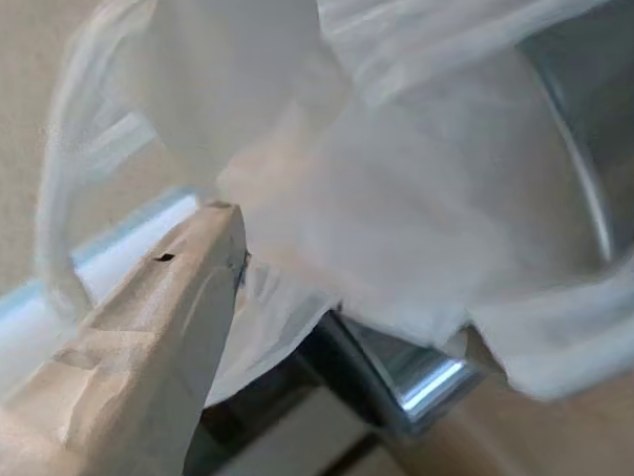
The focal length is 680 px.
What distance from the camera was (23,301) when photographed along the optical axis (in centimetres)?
45.8

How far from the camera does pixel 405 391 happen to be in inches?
16.01

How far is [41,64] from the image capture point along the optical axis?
48.8 centimetres

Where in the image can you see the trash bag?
(430, 149)

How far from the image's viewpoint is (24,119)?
47.8 centimetres

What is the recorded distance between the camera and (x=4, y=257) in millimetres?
458
